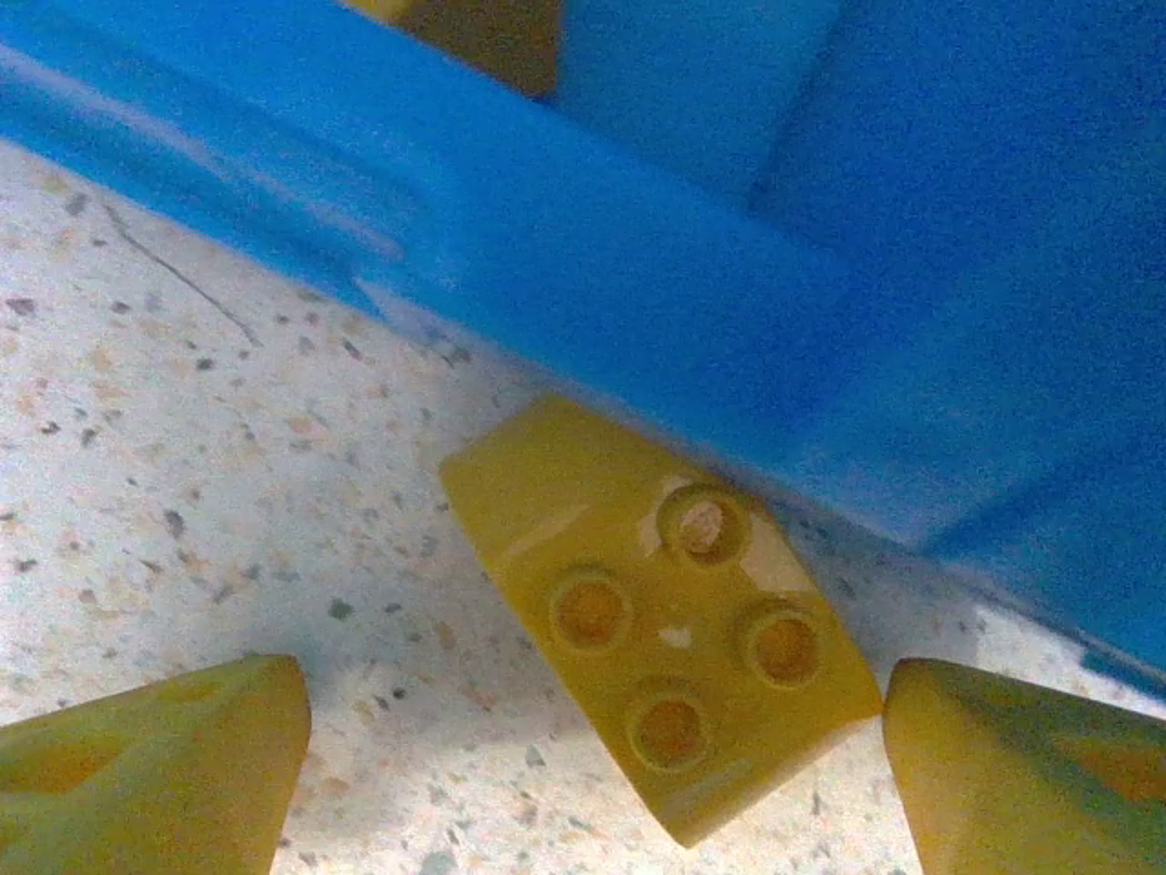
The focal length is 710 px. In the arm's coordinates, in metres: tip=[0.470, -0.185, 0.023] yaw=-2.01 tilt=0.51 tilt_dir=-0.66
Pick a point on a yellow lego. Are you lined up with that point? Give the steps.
Yellow lego: pixel (667, 648)
Going straight down, the gripper lands at: (592, 697)
Offset right in the image: about 0.008 m
Offset up in the image: about 0.009 m
Image right, in the arm's axes = (cos(yaw), sin(yaw)) = (cos(-2.01), sin(-2.01)) = (-0.425, -0.905)
Image up, in the arm's axes = (-sin(yaw), cos(yaw)) = (0.905, -0.425)
Move = offset right * image right + offset up * image up = 0.008 * (-0.425, -0.905) + 0.009 * (0.905, -0.425) = (0.005, -0.011) m
New position = tip + move = (0.470, -0.185) + (0.005, -0.011) = (0.475, -0.196) m
Distance to move = sqrt(0.005^2 + (-0.011)^2) = 0.012 m
Lined up (within 0.02 m)? 0.012 < 0.02, so yes
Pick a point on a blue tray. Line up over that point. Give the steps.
Blue tray: pixel (729, 272)
Going straight down, the gripper lands at: (592, 697)
Offset right in the image: about 0.002 m
Offset up in the image: about 0.044 m
Image right, in the arm's axes = (cos(yaw), sin(yaw)) = (cos(-2.01), sin(-2.01)) = (-0.425, -0.905)
Image up, in the arm's axes = (-sin(yaw), cos(yaw)) = (0.905, -0.425)
Move = offset right * image right + offset up * image up = 0.002 * (-0.425, -0.905) + 0.044 * (0.905, -0.425) = (0.039, -0.021) m
New position = tip + move = (0.470, -0.185) + (0.039, -0.021) = (0.509, -0.206) m
Distance to move = sqrt(0.039^2 + (-0.021)^2) = 0.044 m
Lined up to begin with (within 0.02 m)? 0.044 >= 0.02, so no
